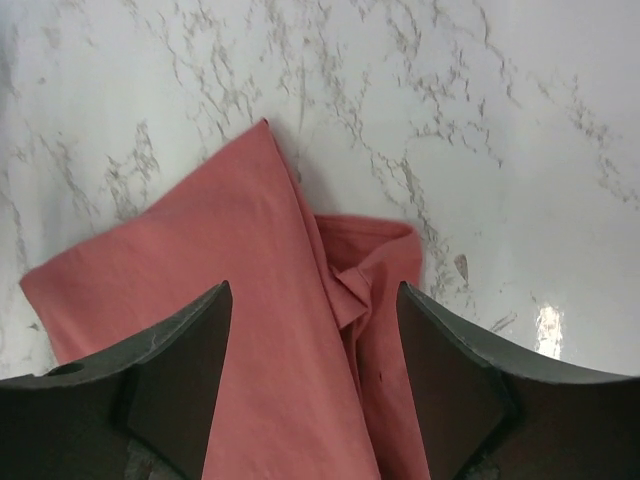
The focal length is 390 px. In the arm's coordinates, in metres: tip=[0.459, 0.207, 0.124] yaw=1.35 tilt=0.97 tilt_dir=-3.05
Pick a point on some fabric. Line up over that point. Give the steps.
Fabric: pixel (314, 404)
Spot straight below the gripper: (375, 280)
Error right in the image ~ -0.037 m
Error up in the image ~ -0.076 m
Image right, in the arm's axes = (cos(yaw), sin(yaw)) = (cos(1.35), sin(1.35)) = (0.219, 0.976)
Image up, in the arm's axes = (-sin(yaw), cos(yaw)) = (-0.976, 0.219)
Move = error right * image right + error up * image up = -0.037 * (0.219, 0.976) + (-0.076) * (-0.976, 0.219) = (0.066, -0.053) m
New position = tip + move = (0.459, 0.207) + (0.066, -0.053) = (0.525, 0.154) m
Distance to move = sqrt(0.066**2 + (-0.053)**2) = 0.085 m
Already lined up (within 0.02 m)? 0.085 >= 0.02, so no
